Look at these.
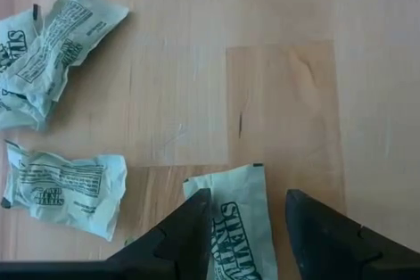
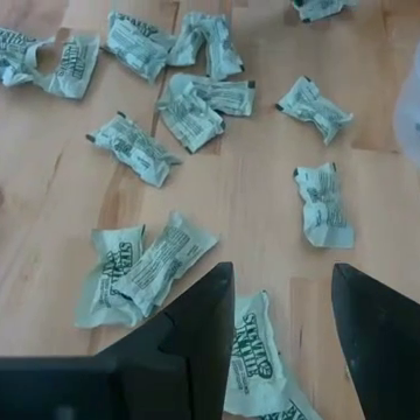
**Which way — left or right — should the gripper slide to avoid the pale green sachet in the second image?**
Left

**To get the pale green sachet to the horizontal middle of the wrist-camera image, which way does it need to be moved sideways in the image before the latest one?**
Right

